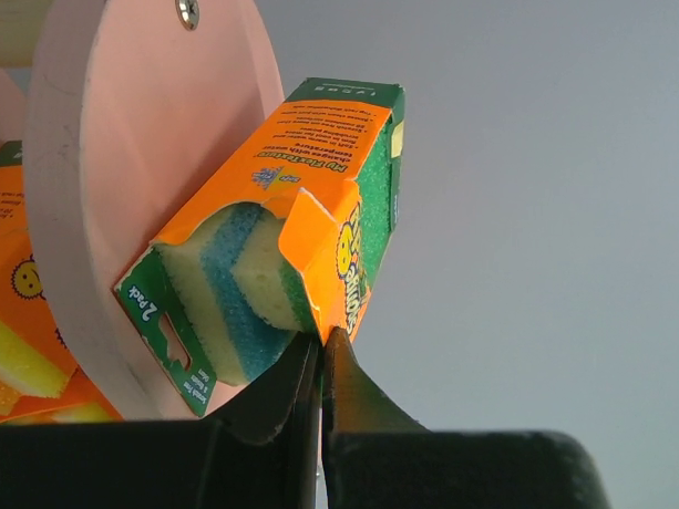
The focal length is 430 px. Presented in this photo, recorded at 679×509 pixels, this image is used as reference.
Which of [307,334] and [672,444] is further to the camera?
[672,444]

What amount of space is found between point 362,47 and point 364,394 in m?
0.421

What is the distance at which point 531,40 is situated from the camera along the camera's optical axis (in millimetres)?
413

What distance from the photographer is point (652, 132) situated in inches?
16.92

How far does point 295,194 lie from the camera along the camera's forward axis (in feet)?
0.417

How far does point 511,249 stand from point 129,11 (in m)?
0.472

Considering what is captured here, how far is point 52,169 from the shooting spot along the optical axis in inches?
3.80

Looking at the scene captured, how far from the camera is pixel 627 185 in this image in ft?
1.485

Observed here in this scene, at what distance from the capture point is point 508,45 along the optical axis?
0.416 metres

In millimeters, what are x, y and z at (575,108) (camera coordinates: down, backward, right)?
(-148, -432, 239)

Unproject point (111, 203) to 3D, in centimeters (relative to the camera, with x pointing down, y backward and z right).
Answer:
(-1.3, -10.6, -5.6)

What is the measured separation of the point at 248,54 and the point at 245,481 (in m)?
0.179

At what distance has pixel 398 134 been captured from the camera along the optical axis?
0.176 m

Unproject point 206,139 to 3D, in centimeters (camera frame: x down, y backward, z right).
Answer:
(-4.0, -15.2, -4.6)

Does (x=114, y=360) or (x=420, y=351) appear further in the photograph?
(x=420, y=351)

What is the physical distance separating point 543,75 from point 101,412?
18.39 inches

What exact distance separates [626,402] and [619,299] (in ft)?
0.594

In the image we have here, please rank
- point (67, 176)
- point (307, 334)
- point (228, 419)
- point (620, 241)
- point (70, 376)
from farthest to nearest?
point (620, 241)
point (70, 376)
point (307, 334)
point (67, 176)
point (228, 419)

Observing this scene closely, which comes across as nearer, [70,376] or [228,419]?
[228,419]

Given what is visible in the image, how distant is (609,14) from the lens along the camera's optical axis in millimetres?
398

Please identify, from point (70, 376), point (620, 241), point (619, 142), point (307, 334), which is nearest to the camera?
point (307, 334)

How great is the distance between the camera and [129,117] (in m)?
0.111

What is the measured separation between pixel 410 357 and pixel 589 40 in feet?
1.362
